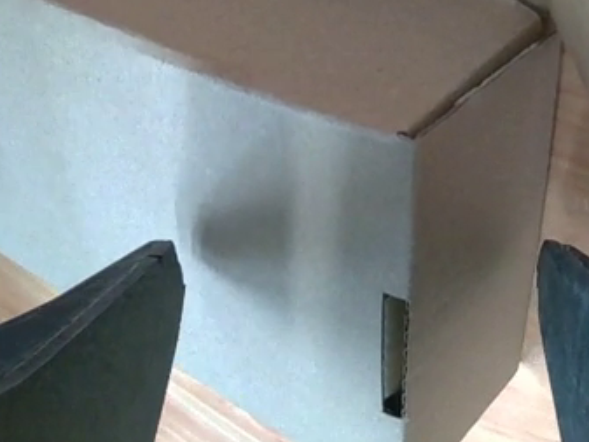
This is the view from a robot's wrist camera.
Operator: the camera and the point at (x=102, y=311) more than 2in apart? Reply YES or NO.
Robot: YES
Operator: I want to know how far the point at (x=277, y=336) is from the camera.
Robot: 6.0in
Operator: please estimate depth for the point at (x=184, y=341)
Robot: 7.1in
